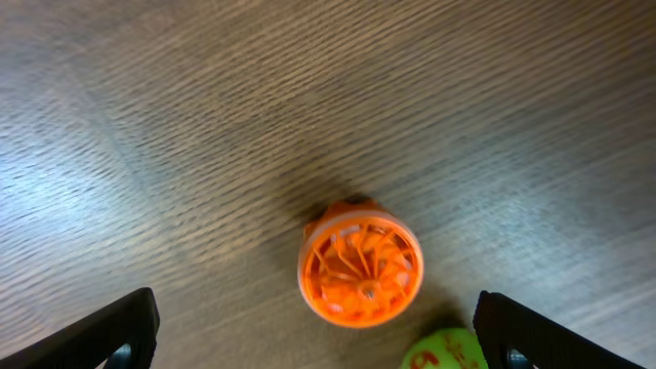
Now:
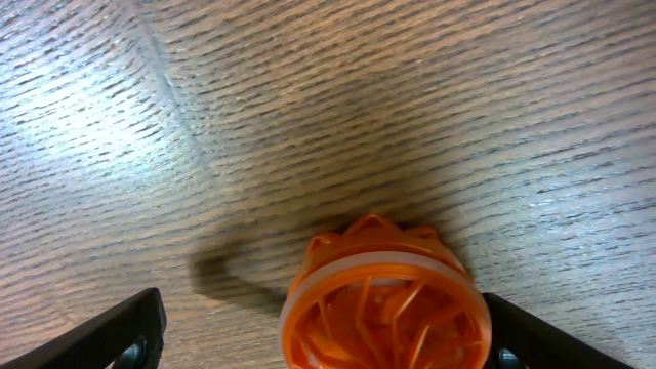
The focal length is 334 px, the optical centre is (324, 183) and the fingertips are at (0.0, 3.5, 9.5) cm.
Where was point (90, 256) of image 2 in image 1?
[67, 267]
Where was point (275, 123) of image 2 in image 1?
[185, 158]
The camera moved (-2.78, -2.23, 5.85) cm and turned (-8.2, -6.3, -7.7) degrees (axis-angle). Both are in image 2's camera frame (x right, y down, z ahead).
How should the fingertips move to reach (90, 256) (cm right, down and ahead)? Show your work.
In image 1: (67, 267)
Lens distortion: small
With the camera's turn undone = (67, 267) rotated by (8.2, 6.3, 7.7) degrees = (120, 184)
Parallax in y = 184 - 256 = -72 px
Pixels from centre = 184 - 183 = 1 px
Depth = (focal length * move down - pixels from centre * move ahead) / parallax = (334 * (-2.23) - 1 * 5.85) / (-72) = (-744.82 - 5.85) / (-72) = -750.67 / (-72) = 10.4 cm
Right of the camera = (x - centre x) * depth / focal length = (90 - 324) * 10.4 / 334 = -7.3 cm
Down from the camera = (y - centre y) * depth / focal length = (256 - 183) * 10.4 / 334 = 2.3 cm
From the fingertips = (right, down, depth) - fingertips = (-7.3, 2.3, 10.4) - (0.0, 3.5, 9.5) = (-7.3, -1.2, 0.9) cm
Would the fingertips close on that exact spot? no
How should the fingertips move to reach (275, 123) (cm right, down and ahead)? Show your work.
In image 1: (185, 158)
Lens distortion: small
With the camera's turn undone = (185, 158) rotated by (8.2, 6.3, 7.7) degrees = (231, 95)
Parallax in x = 231 - 275 = -44 px
Pixels from centre = 231 - 324 = -93 px
Depth = (focal length * move right - pixels from centre * move ahead) / parallax = (334 * (-2.78) - (-93) * 5.85) / (-44) = (-928.52 - (-544.05)) / (-44) = -384.47 / (-44) = 8.7 cm
Right of the camera = (x - centre x) * depth / focal length = (275 - 324) * 8.7 / 334 = -1.3 cm
Down from the camera = (y - centre y) * depth / focal length = (123 - 183) * 8.7 / 334 = -1.6 cm
From the fingertips = (right, down, depth) - fingertips = (-1.3, -1.6, 8.7) - (0.0, 3.5, 9.5) = (-1.3, -5.1, -0.8) cm
Would the fingertips close on that exact spot? no
